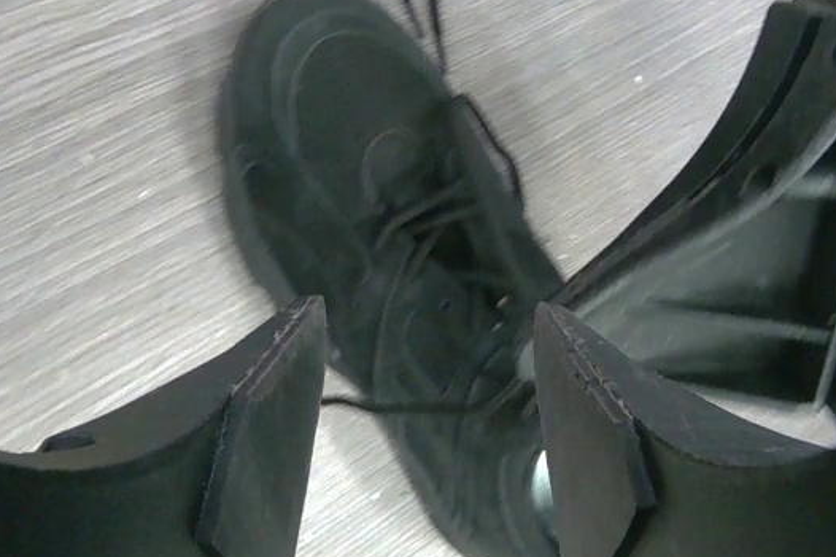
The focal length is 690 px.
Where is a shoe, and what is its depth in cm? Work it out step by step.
Position in the image: (375, 202)
Opposite edges: (261, 8), (530, 473)
Apparent span = sqrt((530 - 261)**2 + (473 - 8)**2) = 537 px
True span ~ 18.8 cm
Depth = focal length * true span / apparent span = 690 * 18.8 / 537 = 24.2 cm
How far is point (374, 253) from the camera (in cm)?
24.5
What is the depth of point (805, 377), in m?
0.18
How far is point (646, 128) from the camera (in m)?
0.37
